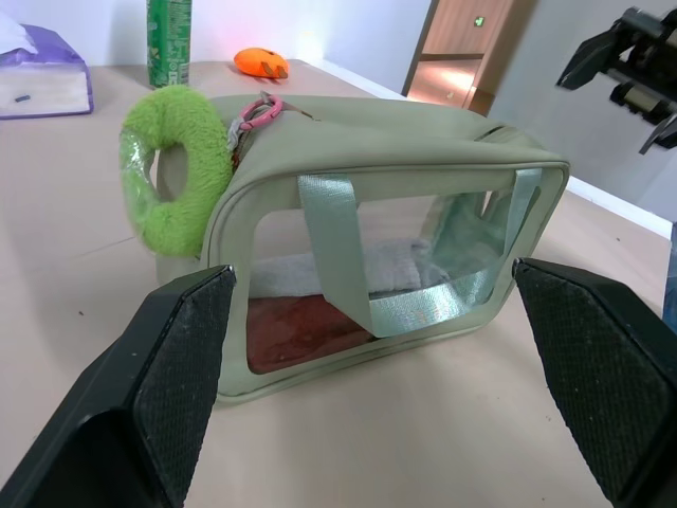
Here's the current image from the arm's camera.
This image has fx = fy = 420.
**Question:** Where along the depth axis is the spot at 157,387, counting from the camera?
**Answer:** 63 mm

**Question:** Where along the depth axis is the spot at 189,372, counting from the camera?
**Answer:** 74 mm

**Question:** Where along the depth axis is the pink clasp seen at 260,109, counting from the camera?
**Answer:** 190 mm

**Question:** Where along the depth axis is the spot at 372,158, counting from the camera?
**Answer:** 183 mm

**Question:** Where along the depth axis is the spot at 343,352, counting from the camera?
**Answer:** 269 mm

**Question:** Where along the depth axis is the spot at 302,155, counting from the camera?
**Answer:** 172 mm

